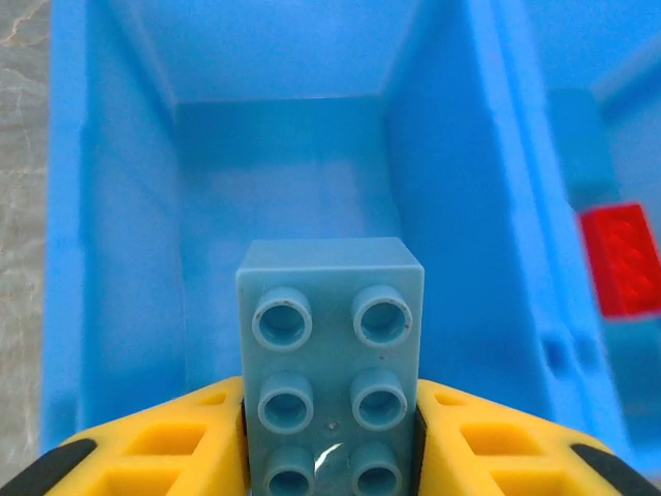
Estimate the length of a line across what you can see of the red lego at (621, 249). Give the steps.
Physical span ≈ 6.3 cm
Edge pixels: (612, 206), (636, 315)
Span in pixels = √((636 - 612)² + (315 - 206)²) = 112 px
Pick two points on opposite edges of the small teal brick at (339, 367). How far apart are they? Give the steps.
Physical span ≈ 3.2 cm
Edge pixels: (243, 367), (417, 367)
Span in pixels = 417 - 243 = 174 px
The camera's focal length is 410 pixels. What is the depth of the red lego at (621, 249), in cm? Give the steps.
Depth = focal length × physical span / span in pixels = 410 × 6.3 / 112 = 23.1 cm
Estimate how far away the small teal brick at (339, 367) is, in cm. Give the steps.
Depth = focal length × physical span / span in pixels = 410 × 3.2 / 174 = 7.5 cm
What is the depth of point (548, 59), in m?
0.233
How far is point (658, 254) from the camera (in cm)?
23.0
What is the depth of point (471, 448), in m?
0.062
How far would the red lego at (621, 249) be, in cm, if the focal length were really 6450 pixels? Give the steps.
Depth = focal length × physical span / span in pixels = 6450 × 6.3 / 112 = 362.8 cm
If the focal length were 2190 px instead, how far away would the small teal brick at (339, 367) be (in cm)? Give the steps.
Depth = focal length × physical span / span in pixels = 2190 × 3.2 / 174 = 40.3 cm
